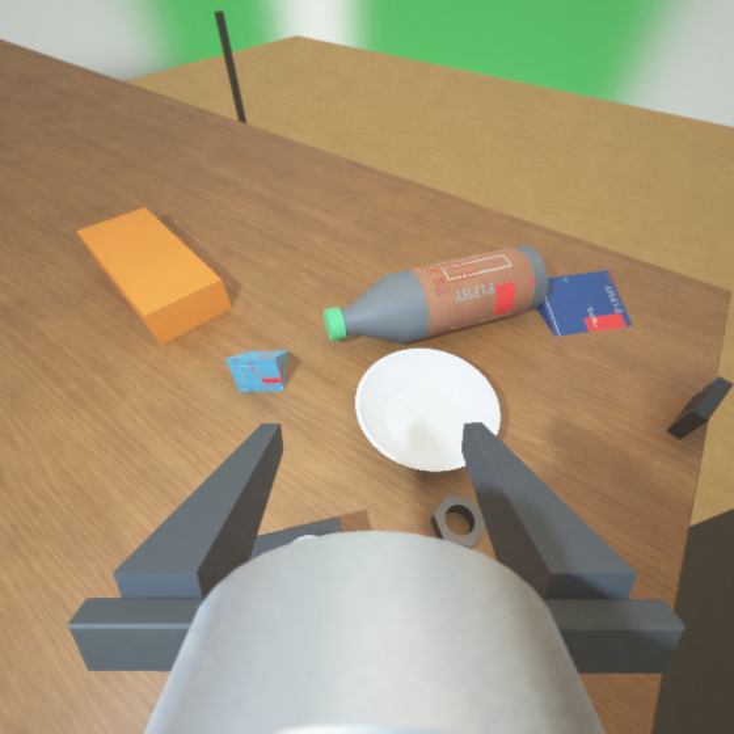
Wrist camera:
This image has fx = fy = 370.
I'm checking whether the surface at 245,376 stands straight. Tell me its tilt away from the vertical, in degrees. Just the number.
0
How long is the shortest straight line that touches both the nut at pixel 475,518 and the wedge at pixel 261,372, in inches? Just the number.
6.7
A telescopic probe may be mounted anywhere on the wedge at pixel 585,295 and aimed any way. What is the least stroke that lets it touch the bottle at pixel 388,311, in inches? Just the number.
0.7
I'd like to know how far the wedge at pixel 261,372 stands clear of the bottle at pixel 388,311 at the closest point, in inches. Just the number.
1.7
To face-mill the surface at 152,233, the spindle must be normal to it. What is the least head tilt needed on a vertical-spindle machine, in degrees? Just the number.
0
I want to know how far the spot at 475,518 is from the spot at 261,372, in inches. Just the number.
8.1
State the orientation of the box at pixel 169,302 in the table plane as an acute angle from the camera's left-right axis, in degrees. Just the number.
47
